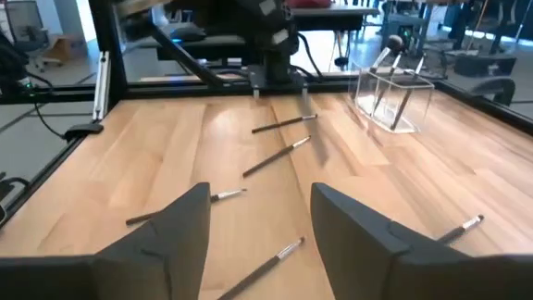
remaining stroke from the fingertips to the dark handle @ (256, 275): 4.3in
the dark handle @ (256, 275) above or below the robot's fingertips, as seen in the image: below
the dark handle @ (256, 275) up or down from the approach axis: down
